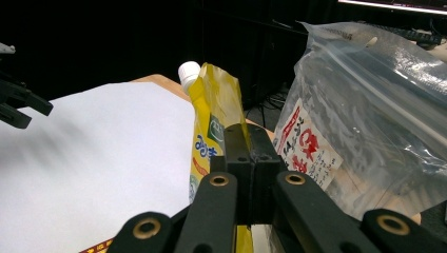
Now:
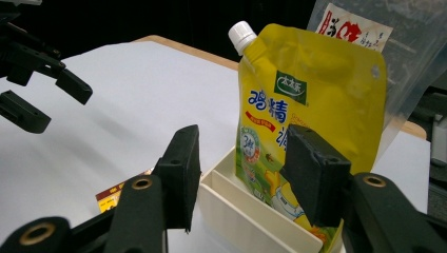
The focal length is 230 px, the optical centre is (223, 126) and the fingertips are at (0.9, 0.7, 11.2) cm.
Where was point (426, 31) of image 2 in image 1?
[369, 178]
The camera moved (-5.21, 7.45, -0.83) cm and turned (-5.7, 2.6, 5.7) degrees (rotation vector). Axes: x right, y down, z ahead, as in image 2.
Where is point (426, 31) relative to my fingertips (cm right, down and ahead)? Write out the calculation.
Same point in image 1: (369, 178)
Lens distortion: small
Without the rotation = (369, 178) rotated by (5.7, -2.6, -5.7) degrees = (356, 140)
Shift in y = 140 − 31 = 109 px
Pixels from centre = 140 − 126 = 14 px
Depth = (focal length × move down − pixels from centre × move ahead) ÷ shift = (230 × 7.45 − 14 × (-0.83)) ÷ 109 = (1713.5 − (-11.62)) ÷ 109 = 1725.12 ÷ 109 = 15.8 cm
Right of the camera ≈ 14.1 cm
Down from the camera ≈ -6.6 cm
Offset = (right, down, depth) − fingertips = (14.1, -6.6, 15.8) − (0.9, 0.7, 11.2) = (13.2, -7.3, 4.6) cm
Between the fingers? no
